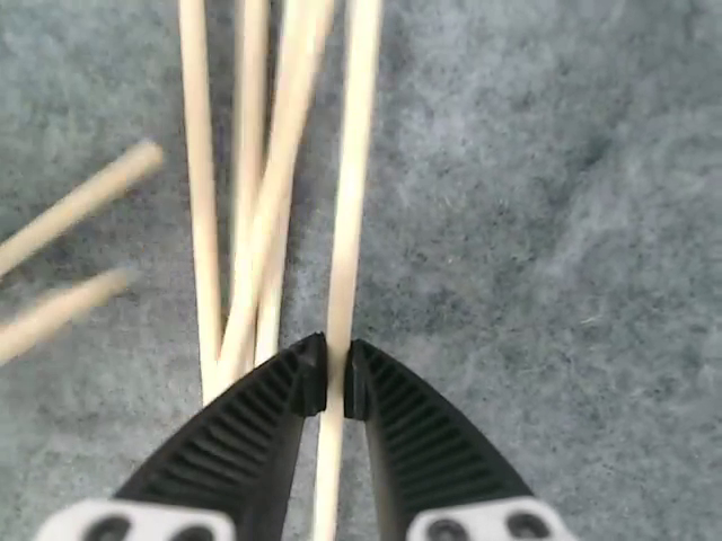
Can you tell how far pixel (689, 188) is from the camera? Round it.
=> About 0.12 m.
I need to know if pixel (408, 68) is closer than 0.3 m to the camera.
=> Yes.
Order pixel (439, 481) and pixel (301, 34) by distance to the camera: which is closest?
=> Pixel (439, 481).
